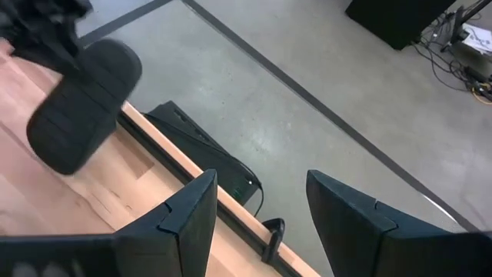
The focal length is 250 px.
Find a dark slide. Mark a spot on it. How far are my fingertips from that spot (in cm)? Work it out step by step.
Where the fingertips would meet: at (268, 179), depth: about 10.9 cm
Dark slide: at (72, 122), depth: about 33.8 cm
Forward = object depth - fingertip depth = 33.8 - 10.9 = 22.9 cm
Right of the fingertips: about -24.6 cm
Down from the fingertips: about -3.7 cm
Total distance = sqrt(forward^2 + right^2 + down^2) = sqrt(22.9^2 + (-24.6)^2 + (-3.7)^2) = 33.8 cm
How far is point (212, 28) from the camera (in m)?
1.792
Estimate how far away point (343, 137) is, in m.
1.658
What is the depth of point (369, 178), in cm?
157.3
